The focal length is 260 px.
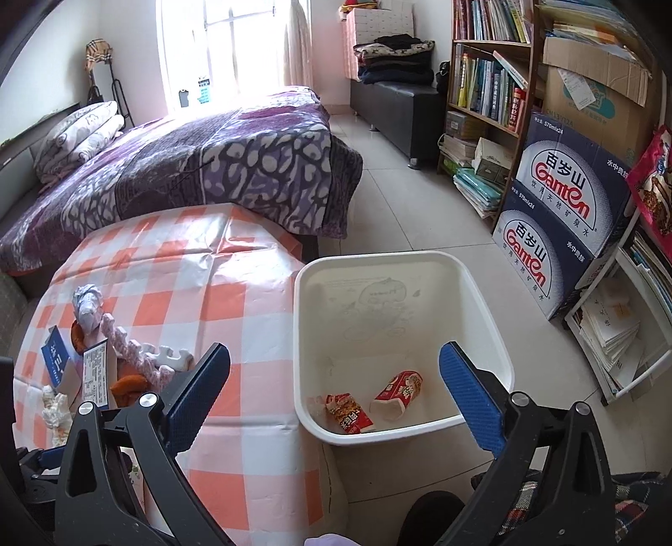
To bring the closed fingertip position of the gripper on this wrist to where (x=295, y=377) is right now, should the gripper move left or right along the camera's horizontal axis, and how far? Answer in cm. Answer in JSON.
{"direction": "left", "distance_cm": 3.8}

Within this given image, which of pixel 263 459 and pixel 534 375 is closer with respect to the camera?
pixel 263 459

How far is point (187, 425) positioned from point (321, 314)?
319mm

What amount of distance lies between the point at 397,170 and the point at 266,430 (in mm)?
1185

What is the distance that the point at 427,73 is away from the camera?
1.25 meters

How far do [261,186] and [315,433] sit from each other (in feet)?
1.47

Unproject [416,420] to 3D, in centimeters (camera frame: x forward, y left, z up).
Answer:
(38.6, -13.9, -25.4)

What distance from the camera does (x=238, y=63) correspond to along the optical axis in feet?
5.50

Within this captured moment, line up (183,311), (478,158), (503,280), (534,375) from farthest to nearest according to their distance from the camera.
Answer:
(478,158)
(503,280)
(534,375)
(183,311)

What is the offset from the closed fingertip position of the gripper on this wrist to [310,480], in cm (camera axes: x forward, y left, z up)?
(4.4, 2.4, -14.4)

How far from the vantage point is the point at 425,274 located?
353 mm

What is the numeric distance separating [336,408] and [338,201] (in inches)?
15.96

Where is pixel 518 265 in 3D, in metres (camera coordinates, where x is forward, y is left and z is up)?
(0.651, -0.556, 0.028)

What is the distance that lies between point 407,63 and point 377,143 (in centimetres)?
63.7

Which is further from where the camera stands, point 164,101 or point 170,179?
point 164,101

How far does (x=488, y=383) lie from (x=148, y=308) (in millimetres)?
365

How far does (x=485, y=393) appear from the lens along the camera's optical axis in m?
0.07

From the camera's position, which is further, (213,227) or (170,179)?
(170,179)

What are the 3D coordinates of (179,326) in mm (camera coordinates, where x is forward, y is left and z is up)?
(261, 185, -61)

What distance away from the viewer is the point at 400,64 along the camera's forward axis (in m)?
1.22

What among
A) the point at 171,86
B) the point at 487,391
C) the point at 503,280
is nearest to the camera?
the point at 487,391

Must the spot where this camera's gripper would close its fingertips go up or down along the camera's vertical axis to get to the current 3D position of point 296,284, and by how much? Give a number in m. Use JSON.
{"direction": "up", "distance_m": 0.025}

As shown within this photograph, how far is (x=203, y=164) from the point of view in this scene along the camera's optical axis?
0.46 meters

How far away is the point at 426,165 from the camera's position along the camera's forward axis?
1154 millimetres

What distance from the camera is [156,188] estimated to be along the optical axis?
45.3 centimetres

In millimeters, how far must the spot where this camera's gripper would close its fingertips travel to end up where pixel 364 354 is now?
367

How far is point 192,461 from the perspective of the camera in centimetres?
15.9
